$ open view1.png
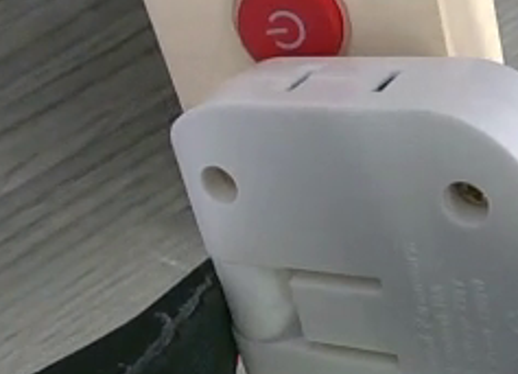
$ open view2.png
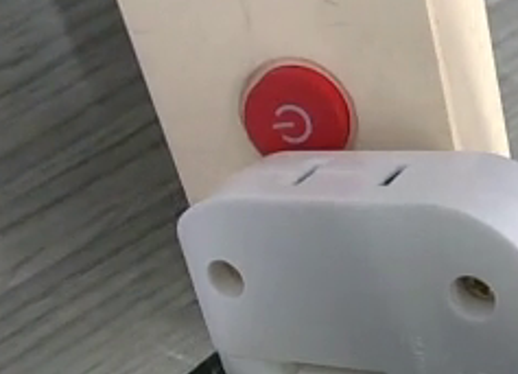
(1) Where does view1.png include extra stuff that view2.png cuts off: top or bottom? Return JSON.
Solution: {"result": "bottom"}
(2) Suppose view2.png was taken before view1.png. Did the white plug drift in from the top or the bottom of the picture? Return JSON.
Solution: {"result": "the bottom"}
